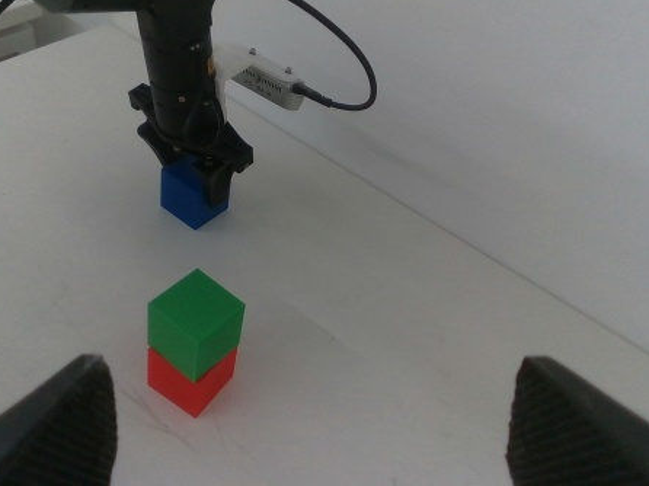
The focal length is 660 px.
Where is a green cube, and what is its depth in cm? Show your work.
Position in the image: (197, 312)
Endpoints: (163, 357), (223, 290)
Apparent size = √((223 − 163)² + (357 − 290)²) = 90 px
Physical size ≈ 6.8 cm
Depth = focal length × physical size / apparent size = 660 × 6.8 / 90 = 49.9 cm
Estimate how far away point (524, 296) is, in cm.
67.0
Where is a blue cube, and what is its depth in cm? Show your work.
Position in the image: (184, 201)
Endpoints: (167, 166), (207, 220)
Apparent size = √((207 − 167)² + (220 − 166)²) = 67 px
Physical size ≈ 6.6 cm
Depth = focal length × physical size / apparent size = 660 × 6.6 / 67 = 65.0 cm
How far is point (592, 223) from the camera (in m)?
0.61
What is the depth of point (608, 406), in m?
0.10
